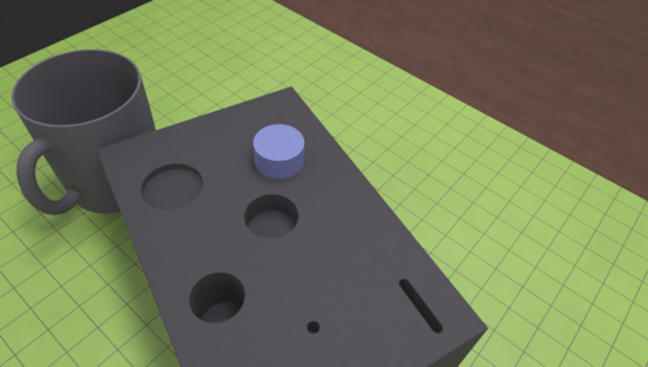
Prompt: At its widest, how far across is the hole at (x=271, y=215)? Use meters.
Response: 0.03

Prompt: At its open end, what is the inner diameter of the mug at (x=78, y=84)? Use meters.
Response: 0.07

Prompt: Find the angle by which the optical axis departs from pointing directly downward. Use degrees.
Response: 40

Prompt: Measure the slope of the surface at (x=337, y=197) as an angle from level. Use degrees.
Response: 0

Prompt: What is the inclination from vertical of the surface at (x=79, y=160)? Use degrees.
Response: 1

